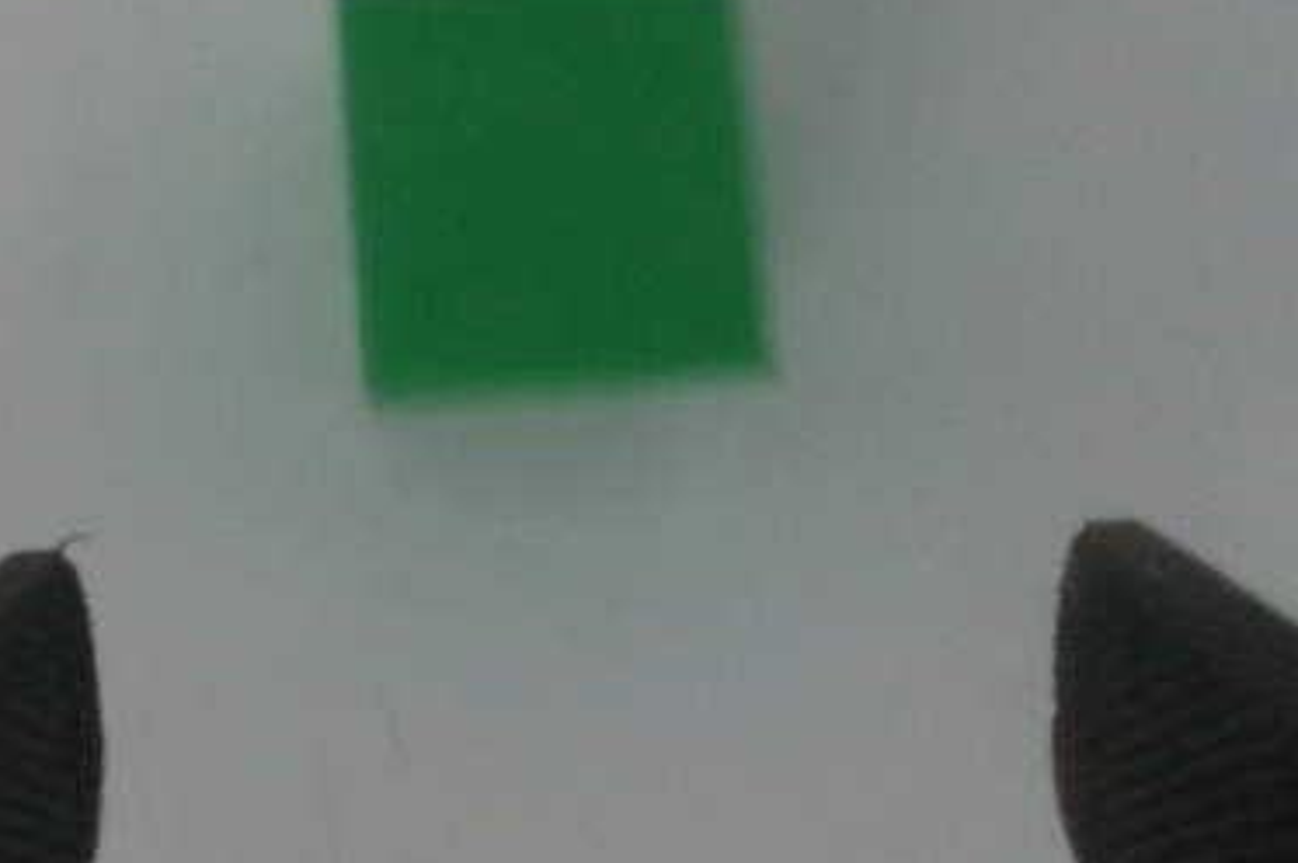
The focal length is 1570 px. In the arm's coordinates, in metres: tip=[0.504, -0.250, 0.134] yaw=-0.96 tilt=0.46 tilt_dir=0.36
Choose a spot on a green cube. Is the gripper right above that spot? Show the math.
Green cube: pixel (541, 88)
Where the gripper would land: (472, 496)
Offset right in the picture ≈ 0.007 m
Offset up in the picture ≈ 0.054 m
Picture right, in the arm's axes = (cos(yaw), sin(yaw)) = (cos(-0.96), sin(-0.96)) = (0.574, -0.819)
Picture up, in the arm's axes = (-sin(yaw), cos(yaw)) = (0.819, 0.574)
Move = offset right × picture right + offset up × picture up = 0.007 × (0.574, -0.819) + 0.054 × (0.819, 0.574) = (0.048, 0.025) m
Target = tip + move = (0.504, -0.250) + (0.048, 0.025) = (0.552, -0.225) m
Length of the move = √(0.048² + 0.025²) = 0.054 m
Lined up (within 0.02 m)? 0.054 ≥ 0.02, so no
